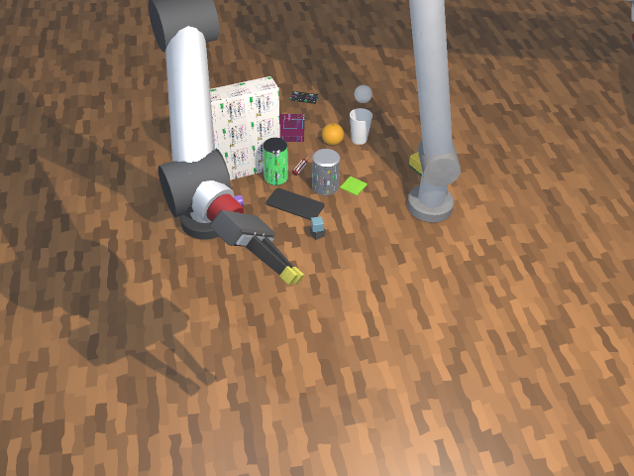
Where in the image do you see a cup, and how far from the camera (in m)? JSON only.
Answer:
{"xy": [360, 125], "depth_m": 1.993}

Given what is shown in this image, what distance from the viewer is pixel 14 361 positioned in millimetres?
1496

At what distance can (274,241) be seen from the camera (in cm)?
176.6

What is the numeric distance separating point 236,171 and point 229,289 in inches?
15.93

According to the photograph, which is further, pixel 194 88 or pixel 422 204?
pixel 422 204

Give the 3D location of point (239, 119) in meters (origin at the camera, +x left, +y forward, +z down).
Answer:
(0.203, 1.798, -0.309)

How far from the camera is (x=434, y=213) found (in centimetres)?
180.2

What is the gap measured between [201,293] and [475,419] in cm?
68.6

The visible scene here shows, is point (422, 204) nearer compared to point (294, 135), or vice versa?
point (422, 204)

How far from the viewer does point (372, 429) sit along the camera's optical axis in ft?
4.59

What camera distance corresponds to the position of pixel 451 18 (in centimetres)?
260.3

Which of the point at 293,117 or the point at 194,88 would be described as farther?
the point at 293,117

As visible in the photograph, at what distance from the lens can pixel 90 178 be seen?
1.92m

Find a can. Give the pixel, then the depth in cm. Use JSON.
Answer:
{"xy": [325, 172], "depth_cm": 182.8}

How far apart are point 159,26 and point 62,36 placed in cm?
130.1

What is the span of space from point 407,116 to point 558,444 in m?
1.13

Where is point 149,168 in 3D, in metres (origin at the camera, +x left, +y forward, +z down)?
(0.477, 1.957, -0.199)

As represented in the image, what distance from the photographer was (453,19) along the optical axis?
2598 millimetres

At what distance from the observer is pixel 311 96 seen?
2.22m
